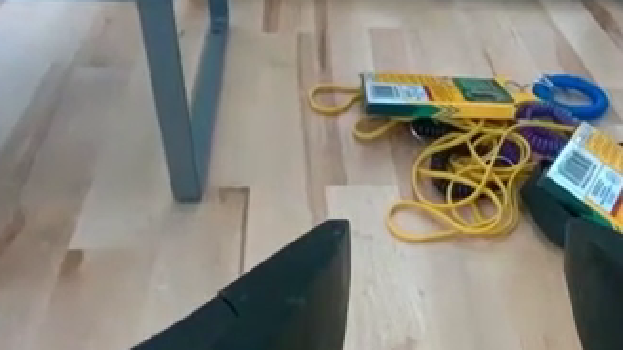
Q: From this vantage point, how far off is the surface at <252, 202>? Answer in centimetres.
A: 35.7
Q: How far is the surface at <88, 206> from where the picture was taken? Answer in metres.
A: 0.354
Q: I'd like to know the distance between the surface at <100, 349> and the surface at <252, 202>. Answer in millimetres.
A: 108
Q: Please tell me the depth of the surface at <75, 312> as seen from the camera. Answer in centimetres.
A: 30.4
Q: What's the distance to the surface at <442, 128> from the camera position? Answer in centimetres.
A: 39.2
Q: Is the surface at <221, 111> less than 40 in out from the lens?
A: yes
